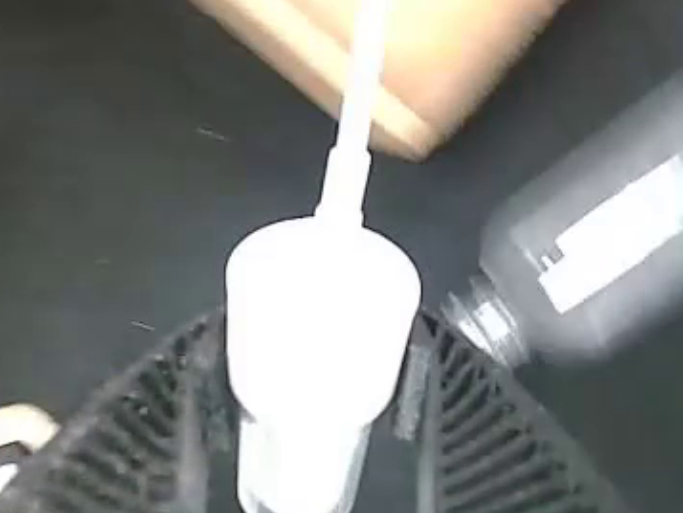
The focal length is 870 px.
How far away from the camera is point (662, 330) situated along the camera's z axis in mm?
274

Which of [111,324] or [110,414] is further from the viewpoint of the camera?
[111,324]

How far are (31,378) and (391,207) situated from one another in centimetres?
11.1

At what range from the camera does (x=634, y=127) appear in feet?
0.86

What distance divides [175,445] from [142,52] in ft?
0.51

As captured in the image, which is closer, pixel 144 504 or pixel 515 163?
pixel 144 504

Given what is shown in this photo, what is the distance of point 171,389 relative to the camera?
111mm

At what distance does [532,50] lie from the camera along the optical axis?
25.2 centimetres

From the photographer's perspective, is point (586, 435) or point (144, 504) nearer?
point (144, 504)

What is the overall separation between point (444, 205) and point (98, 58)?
105 millimetres

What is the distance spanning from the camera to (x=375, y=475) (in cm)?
26.5

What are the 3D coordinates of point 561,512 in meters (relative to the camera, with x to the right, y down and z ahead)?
(0.023, 0.027, 0.093)

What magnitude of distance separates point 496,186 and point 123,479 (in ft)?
0.59

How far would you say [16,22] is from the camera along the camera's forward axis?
0.23 m

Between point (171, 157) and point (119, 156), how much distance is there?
0.045ft

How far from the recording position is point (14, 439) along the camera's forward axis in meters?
0.24

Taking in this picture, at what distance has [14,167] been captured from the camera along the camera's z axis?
0.23 m

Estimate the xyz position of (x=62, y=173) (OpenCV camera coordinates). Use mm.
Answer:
(-75, -22, 235)

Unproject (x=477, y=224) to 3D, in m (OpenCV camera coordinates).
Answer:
(0.041, -0.009, 0.258)

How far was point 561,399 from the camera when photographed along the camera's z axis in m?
0.27

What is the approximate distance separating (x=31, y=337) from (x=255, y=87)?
9.2 centimetres
